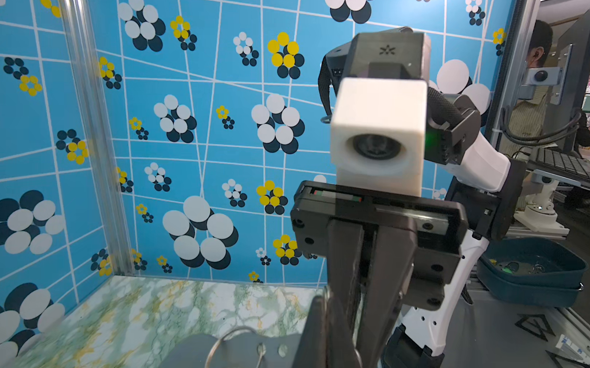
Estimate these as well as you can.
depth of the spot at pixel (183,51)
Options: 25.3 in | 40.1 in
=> 25.3 in
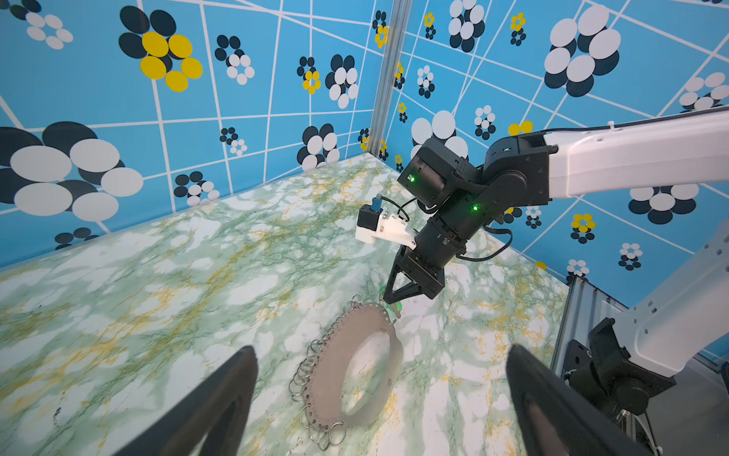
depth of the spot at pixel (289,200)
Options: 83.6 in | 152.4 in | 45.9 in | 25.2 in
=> 25.2 in
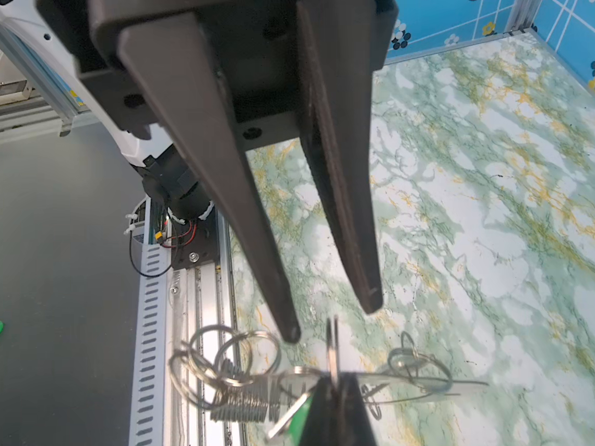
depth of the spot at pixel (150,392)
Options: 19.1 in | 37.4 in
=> 19.1 in
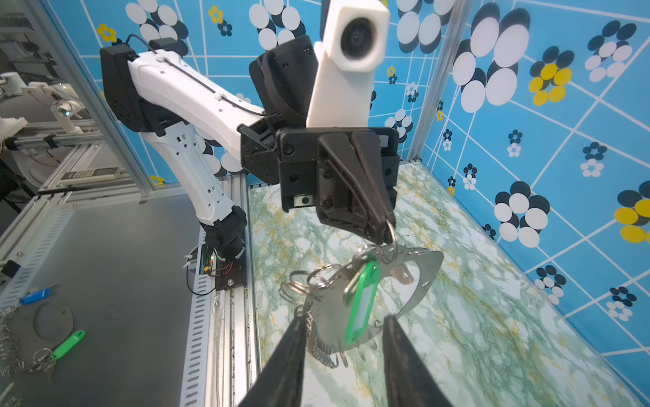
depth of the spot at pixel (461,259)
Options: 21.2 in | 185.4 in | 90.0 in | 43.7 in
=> 21.2 in
